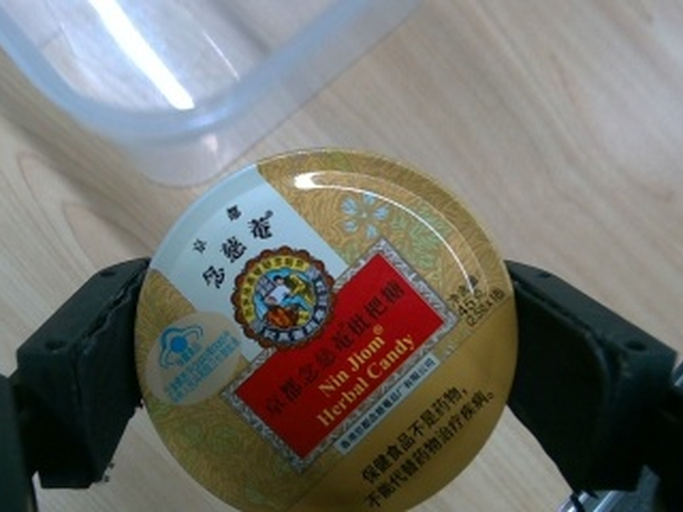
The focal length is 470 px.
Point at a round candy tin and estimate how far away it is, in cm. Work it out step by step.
Pixel: (325, 329)
Opposite edges: (137, 329), (515, 329)
Apparent size = 515 - 137 = 378 px
Physical size: about 6.3 cm
Distance = focal length * physical size / apparent size = 470 * 6.3 / 378 = 7.8 cm
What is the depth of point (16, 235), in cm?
19.6
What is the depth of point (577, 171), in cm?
23.5
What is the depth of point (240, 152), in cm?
21.1
